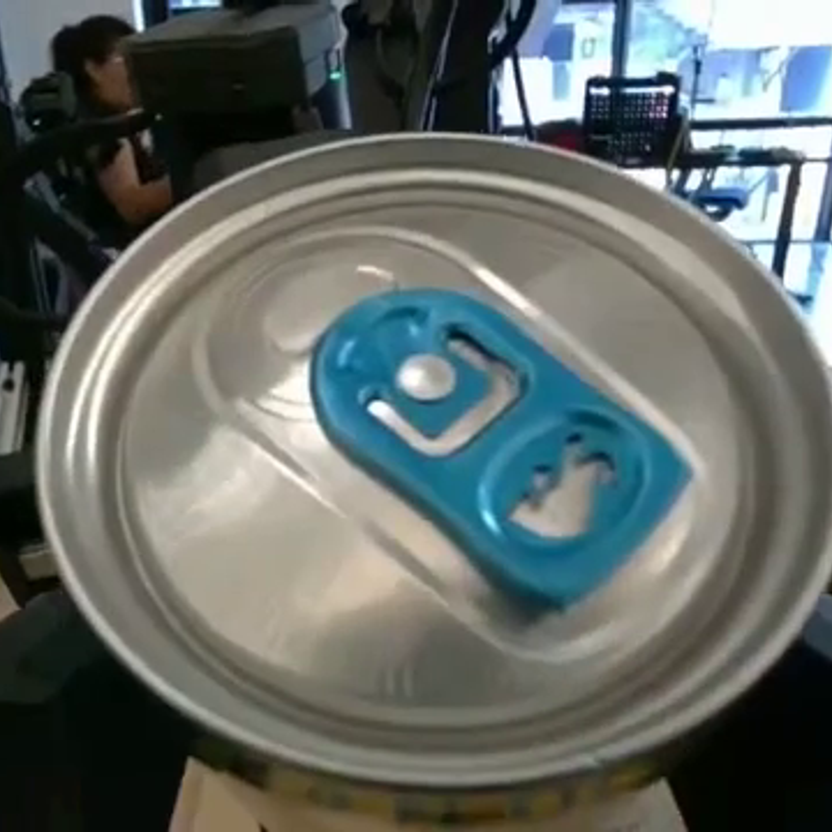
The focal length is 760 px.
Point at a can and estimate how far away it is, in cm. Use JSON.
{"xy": [442, 447], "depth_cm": 6.6}
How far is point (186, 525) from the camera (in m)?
0.07
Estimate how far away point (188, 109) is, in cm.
21.9
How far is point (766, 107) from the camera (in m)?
3.85
